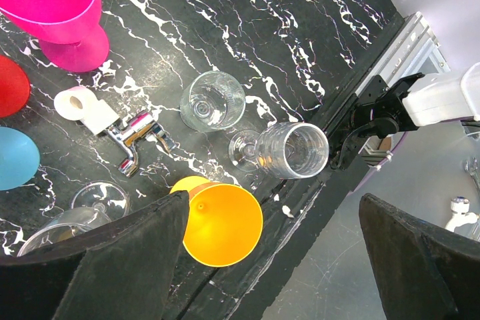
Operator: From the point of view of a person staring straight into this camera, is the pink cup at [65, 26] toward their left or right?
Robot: right
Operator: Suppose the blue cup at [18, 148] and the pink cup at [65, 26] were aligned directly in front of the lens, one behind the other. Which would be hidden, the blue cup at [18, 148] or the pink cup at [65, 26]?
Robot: the blue cup
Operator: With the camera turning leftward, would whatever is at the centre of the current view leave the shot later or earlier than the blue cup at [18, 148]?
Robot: earlier
